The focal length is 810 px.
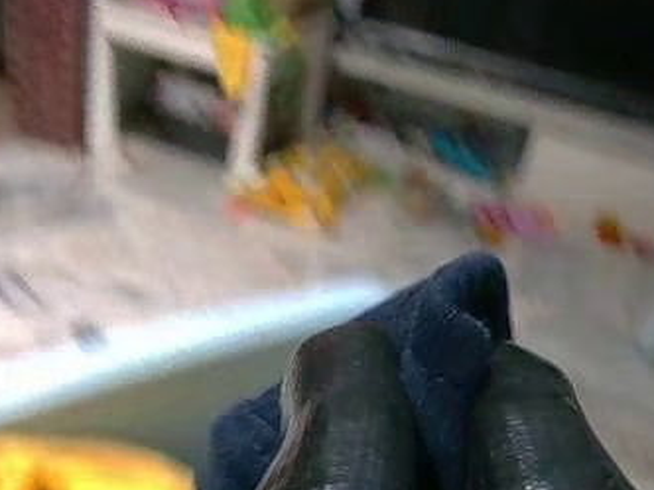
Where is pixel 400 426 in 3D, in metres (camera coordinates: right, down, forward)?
(0.006, 0.016, 0.068)

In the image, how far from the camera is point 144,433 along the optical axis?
0.364m

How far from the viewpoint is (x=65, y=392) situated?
33.7 centimetres

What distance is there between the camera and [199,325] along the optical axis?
0.394m

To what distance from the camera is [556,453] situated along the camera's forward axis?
0.205ft

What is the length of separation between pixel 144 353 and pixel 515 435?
1.050 ft

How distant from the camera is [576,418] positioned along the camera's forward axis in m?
0.068

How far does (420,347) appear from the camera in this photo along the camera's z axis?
0.076 metres

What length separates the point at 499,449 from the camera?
0.064 meters

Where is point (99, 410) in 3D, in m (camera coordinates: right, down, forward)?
(-0.098, 0.072, 0.347)

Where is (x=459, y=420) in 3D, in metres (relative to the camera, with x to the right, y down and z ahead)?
(0.012, 0.016, 0.072)

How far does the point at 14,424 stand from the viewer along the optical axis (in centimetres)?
32.3

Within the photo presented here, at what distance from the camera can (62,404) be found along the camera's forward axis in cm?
33.5
